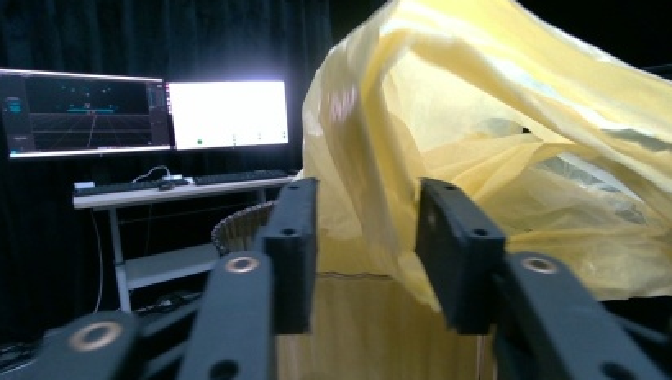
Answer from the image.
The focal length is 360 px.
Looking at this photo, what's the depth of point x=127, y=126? 1.60 m
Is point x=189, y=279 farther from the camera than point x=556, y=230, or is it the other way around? point x=189, y=279
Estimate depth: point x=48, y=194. 1.61 m
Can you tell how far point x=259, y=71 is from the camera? 2.16 m
